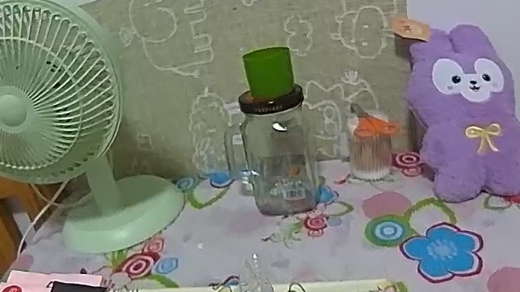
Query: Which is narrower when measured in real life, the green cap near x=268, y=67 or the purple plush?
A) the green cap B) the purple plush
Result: A) the green cap
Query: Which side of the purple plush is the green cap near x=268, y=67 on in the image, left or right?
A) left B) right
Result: A) left
